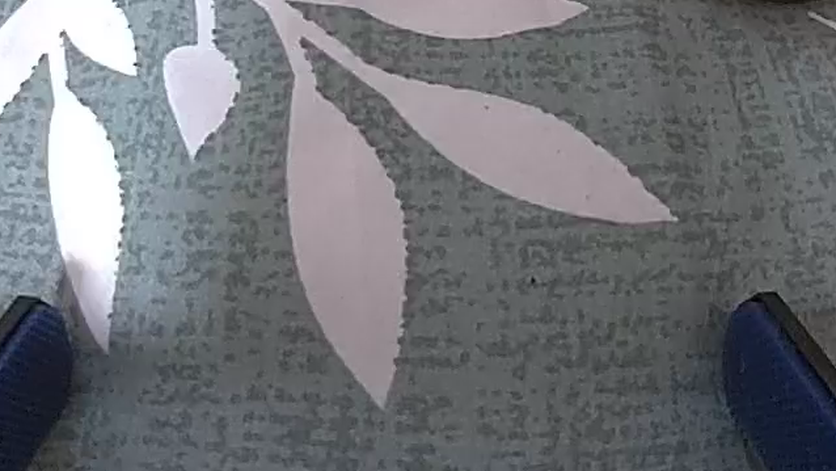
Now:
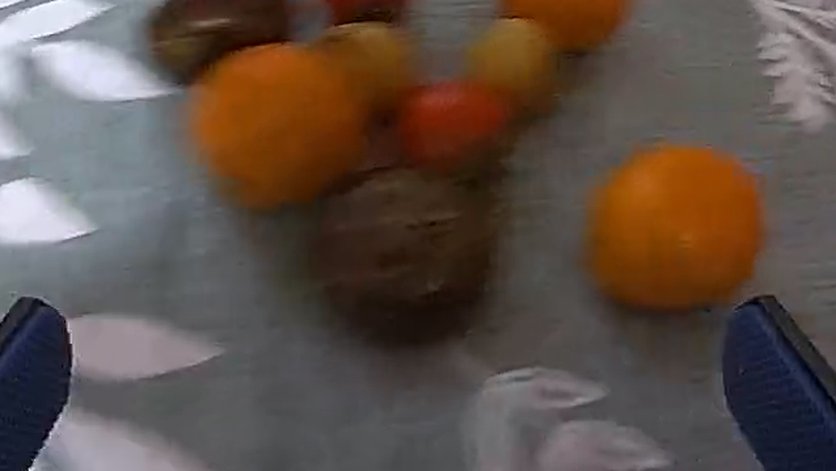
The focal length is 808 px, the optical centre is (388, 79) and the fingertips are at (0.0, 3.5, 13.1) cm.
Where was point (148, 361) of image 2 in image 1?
[504, 19]
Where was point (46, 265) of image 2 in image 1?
out of view
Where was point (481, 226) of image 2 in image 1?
out of view
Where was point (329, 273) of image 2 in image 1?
out of view
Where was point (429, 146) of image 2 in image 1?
out of view
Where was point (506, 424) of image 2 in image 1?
out of view
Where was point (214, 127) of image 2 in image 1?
out of view
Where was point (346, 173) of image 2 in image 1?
out of view
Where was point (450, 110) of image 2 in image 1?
out of view
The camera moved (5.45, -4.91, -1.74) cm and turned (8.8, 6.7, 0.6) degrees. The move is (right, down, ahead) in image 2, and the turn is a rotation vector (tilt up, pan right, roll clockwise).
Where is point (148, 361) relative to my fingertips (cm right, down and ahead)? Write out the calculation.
Match in image 1: (504, 19)
Lens distortion: significant, but it mostly cancels in the depth
Without the rotation = (504, 19) rotated by (-8.8, -6.7, -0.6) degrees = (409, 143)
Parallax in x = 409 - 148 = 261 px
Pixels from centre = 409 - 388 = 21 px
Depth = (focal length * move right - pixels from centre * move ahead) / parallax = (808 * 5.45 - 21 * (-1.74)) / 261 = (4403.6 - (-36.54)) / 261 = 4440.14 / 261 = 17.0 cm
Right of the camera ≈ -5.5 cm
Down from the camera ≈ 6.4 cm
From the fingertips = (right, down, depth) - fingertips = (-5.5, 6.4, 17.0) - (0.0, 3.5, 13.1) = (-5.5, 2.9, 3.9) cm
Would closing now pinch that exact spot? no
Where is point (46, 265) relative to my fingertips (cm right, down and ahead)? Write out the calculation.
Match in image 1: out of view, so can't triangulate
Estimated depth ≈ 17.5 cm
Right of the camera ≈ -8.1 cm
Down from the camera ≈ 4.4 cm
From the fingertips = (right, down, depth) - fingertips = (-8.1, 4.4, 17.5) - (0.0, 3.5, 13.1) = (-8.1, 0.9, 4.4) cm
Would closing now pinch that exact spot? no
